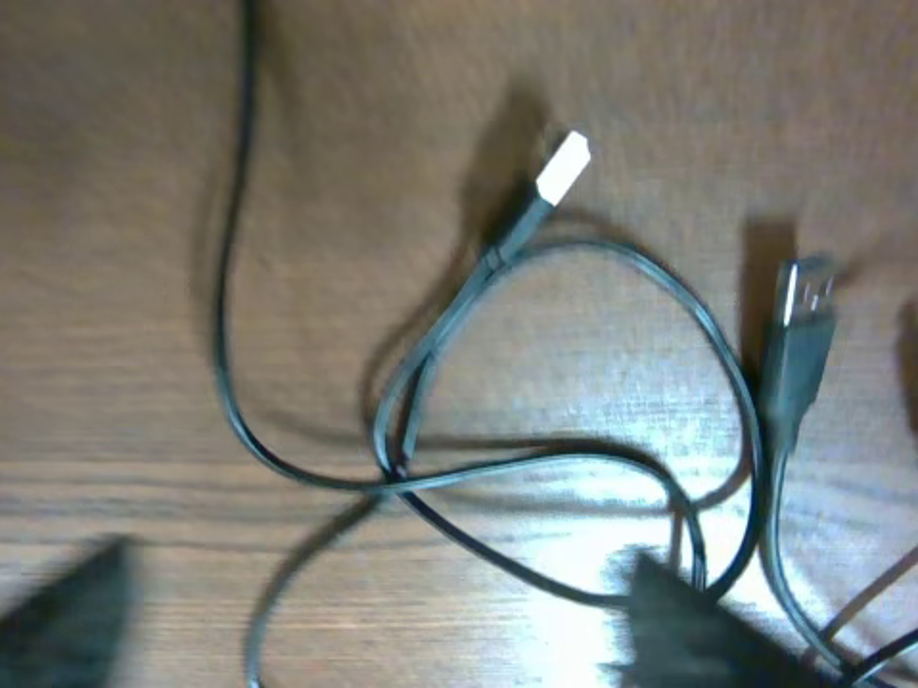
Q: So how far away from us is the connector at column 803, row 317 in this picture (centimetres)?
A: 14.5 centimetres
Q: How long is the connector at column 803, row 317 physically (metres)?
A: 0.043 metres
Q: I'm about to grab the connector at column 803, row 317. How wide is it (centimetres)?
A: 1.5 centimetres
